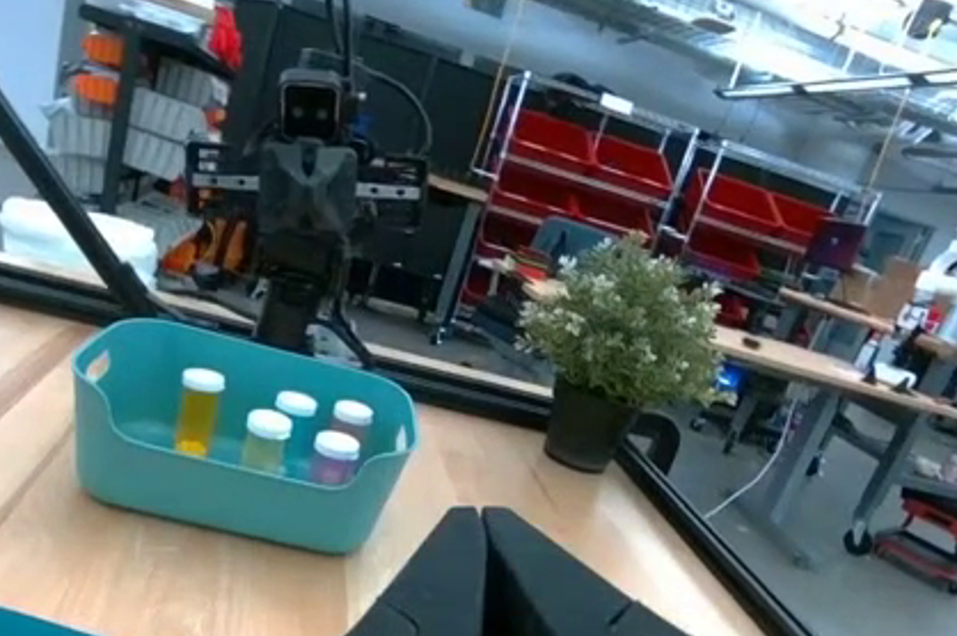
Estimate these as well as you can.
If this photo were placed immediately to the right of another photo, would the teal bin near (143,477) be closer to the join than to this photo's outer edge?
yes
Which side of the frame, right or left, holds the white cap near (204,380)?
left
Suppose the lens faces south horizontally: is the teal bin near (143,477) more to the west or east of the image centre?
east
